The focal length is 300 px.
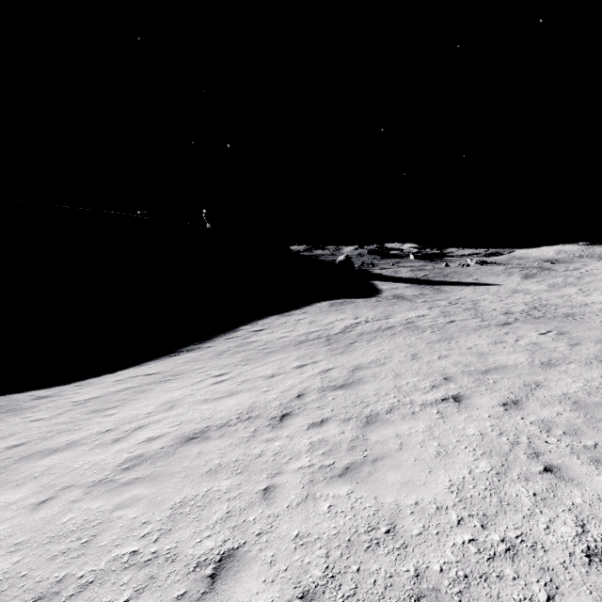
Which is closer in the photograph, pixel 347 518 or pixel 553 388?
pixel 347 518

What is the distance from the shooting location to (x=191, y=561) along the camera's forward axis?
3660mm

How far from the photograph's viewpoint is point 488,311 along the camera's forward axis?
62.0 ft

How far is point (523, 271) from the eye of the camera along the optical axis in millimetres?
45094

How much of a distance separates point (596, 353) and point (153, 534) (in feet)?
38.9

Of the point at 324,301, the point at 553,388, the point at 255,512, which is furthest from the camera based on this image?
the point at 324,301

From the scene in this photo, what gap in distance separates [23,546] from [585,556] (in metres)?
6.99

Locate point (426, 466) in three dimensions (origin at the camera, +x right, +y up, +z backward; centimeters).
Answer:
(201, -264, -481)

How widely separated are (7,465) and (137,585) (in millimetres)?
6397

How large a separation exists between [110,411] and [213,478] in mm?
6681

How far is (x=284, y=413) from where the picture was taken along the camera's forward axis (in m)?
7.86

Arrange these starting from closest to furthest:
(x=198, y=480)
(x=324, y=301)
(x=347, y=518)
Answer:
(x=347, y=518) → (x=198, y=480) → (x=324, y=301)

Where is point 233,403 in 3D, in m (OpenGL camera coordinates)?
(-2.03, -3.11, -9.09)

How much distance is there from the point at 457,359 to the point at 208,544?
29.0ft

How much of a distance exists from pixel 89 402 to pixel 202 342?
851 centimetres

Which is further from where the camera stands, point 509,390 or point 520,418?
point 509,390

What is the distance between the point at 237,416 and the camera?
320 inches

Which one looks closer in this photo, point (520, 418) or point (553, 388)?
point (520, 418)

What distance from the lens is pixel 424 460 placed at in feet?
16.3

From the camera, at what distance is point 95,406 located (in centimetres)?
1063

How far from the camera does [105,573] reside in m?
3.65

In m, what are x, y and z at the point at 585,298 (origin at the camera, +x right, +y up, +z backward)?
(20.37, 0.17, -21.55)

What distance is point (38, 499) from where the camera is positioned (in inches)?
217
